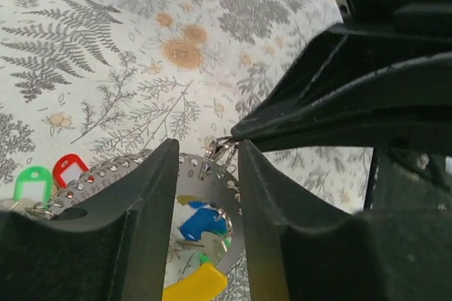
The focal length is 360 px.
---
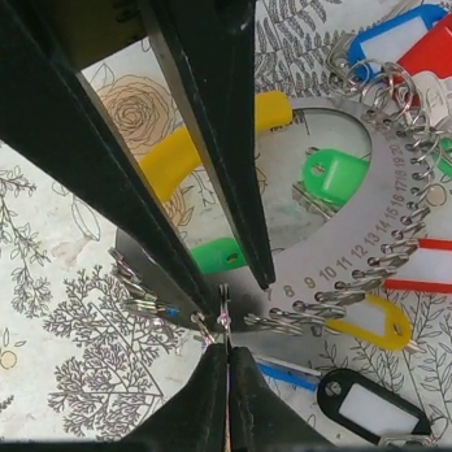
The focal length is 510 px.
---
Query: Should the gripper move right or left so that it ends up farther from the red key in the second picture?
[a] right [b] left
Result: [b]
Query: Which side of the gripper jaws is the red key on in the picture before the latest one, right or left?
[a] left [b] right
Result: [a]
